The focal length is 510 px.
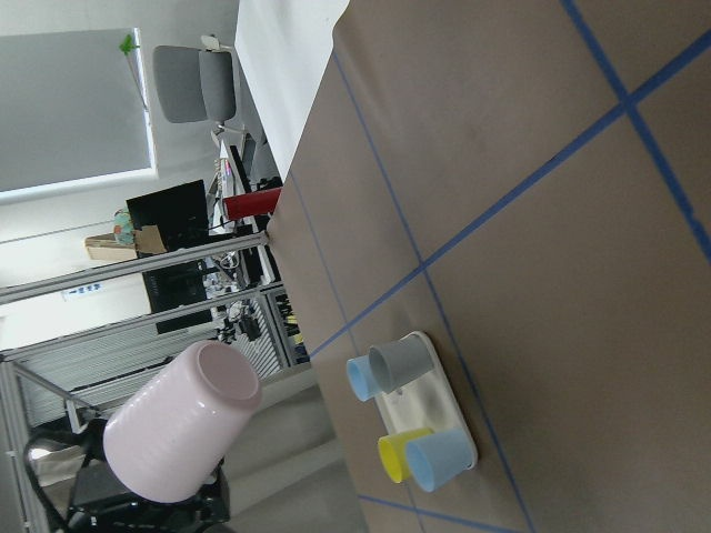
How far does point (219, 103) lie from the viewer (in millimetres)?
3036

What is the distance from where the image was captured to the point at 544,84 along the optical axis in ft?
1.57

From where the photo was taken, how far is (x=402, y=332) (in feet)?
2.91

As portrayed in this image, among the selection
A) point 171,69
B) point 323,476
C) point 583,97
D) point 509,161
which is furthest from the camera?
point 171,69

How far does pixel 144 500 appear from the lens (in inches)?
15.35

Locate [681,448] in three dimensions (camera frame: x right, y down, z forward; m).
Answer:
(0.281, 0.159, 0.442)

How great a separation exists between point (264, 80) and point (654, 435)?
4.577ft

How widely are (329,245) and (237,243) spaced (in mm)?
505

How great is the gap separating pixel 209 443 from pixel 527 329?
388 mm

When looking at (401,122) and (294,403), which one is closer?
(401,122)

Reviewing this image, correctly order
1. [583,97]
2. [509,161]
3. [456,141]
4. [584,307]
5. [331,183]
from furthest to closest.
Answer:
[331,183] → [456,141] → [509,161] → [584,307] → [583,97]

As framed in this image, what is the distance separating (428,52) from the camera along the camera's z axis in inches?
24.69

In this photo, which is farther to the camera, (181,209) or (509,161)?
(181,209)

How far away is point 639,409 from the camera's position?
1.552 ft

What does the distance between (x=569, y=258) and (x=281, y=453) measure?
5.512 feet

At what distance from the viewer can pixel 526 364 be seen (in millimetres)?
605

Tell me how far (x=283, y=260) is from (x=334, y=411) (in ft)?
1.46

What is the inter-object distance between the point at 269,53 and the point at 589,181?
3.955 feet

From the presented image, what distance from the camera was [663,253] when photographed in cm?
41.3

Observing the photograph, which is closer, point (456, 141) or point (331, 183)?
point (456, 141)

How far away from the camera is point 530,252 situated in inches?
21.75

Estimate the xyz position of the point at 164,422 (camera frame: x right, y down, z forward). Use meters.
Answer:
(-0.123, 0.101, 0.328)

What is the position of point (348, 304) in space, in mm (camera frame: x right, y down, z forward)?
(-18, 85, 1089)
